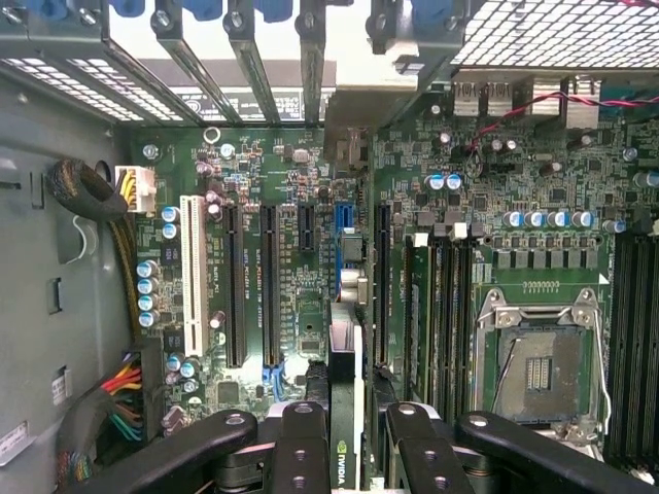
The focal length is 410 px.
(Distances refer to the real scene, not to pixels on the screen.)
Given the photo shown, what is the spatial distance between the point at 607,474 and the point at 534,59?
6.68 inches

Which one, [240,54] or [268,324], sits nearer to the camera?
[240,54]

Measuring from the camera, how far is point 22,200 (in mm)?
148

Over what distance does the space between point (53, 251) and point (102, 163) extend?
0.06 metres

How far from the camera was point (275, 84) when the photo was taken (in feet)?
0.52

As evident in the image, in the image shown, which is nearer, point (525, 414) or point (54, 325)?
point (54, 325)

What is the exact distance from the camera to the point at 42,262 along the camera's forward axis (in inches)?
6.28

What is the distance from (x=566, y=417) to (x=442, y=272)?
0.12 metres

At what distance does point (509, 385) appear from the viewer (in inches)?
9.36

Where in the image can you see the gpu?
(344, 360)

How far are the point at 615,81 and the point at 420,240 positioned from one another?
0.13 meters

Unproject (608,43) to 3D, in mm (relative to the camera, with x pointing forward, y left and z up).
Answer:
(163, -113, 84)

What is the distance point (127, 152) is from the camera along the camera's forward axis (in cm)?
22.0

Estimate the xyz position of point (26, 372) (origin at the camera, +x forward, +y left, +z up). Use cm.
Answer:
(15.0, 11.3, -4.5)

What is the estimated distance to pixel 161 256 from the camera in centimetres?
22.2

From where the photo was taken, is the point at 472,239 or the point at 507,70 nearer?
the point at 507,70

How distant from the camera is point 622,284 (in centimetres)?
23.5

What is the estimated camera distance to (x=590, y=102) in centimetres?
16.1
